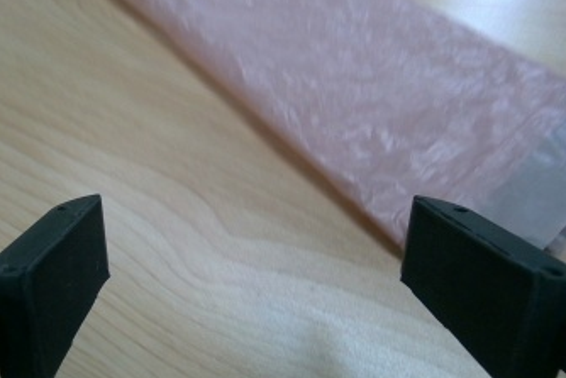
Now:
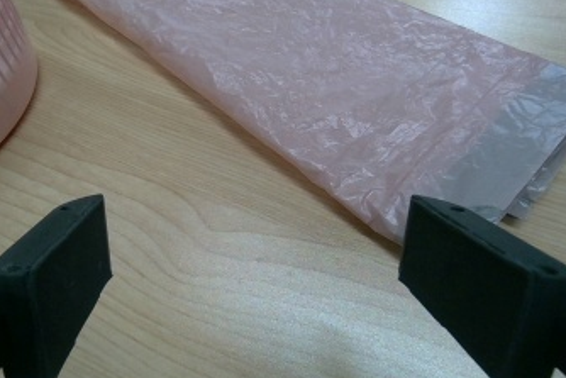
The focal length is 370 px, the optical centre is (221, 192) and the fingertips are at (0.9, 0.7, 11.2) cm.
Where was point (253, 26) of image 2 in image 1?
[286, 21]
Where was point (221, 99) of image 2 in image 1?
[249, 96]
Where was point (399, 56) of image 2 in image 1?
[436, 70]
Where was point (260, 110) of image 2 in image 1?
[291, 112]
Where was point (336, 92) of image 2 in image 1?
[371, 101]
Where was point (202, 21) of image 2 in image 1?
[233, 10]
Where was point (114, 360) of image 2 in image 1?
[118, 367]
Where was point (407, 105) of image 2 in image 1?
[445, 123]
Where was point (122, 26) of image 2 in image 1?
[146, 7]
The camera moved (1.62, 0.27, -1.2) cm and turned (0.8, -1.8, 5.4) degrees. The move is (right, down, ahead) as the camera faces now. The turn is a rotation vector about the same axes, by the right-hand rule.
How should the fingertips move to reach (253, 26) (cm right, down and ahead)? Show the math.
In image 1: (286, 21)
Lens distortion: small
With the camera's turn undone = (286, 21) rotated by (-0.8, 1.8, -5.4) degrees = (281, 20)
Parallax in x = 281 - 253 = 28 px
Pixels from centre = 281 - 221 = 60 px
Depth = (focal length * move right - pixels from centre * move ahead) / parallax = (370 * 1.62 - 60 * (-1.2)) / 28 = (599.4 - (-72)) / 28 = 671.4 / 28 = 24.0 cm
Right of the camera = (x - centre x) * depth / focal length = (253 - 221) * 24.0 / 370 = 2.1 cm
Down from the camera = (y - centre y) * depth / focal length = (26 - 192) * 24.0 / 370 = -10.8 cm
Offset = (right, down, depth) - fingertips = (2.1, -10.8, 24.0) - (0.9, 0.7, 11.2) = (1.2, -11.5, 12.8) cm
Between the fingers? no
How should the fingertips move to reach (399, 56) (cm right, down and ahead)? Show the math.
In image 1: (436, 70)
Lens distortion: small
With the camera's turn undone = (436, 70) rotated by (-0.8, 1.8, -5.4) degrees = (438, 53)
Parallax in x = 438 - 399 = 39 px
Pixels from centre = 438 - 221 = 217 px
Depth = (focal length * move right - pixels from centre * move ahead) / parallax = (370 * 1.62 - 217 * (-1.2)) / 39 = (599.4 - (-260.4)) / 39 = 859.8 / 39 = 22.0 cm
Right of the camera ≈ 10.7 cm
Down from the camera ≈ -8.2 cm
Offset = (right, down, depth) - fingertips = (10.7, -8.2, 22.0) - (0.9, 0.7, 11.2) = (9.8, -8.9, 10.8) cm
Between the fingers? no
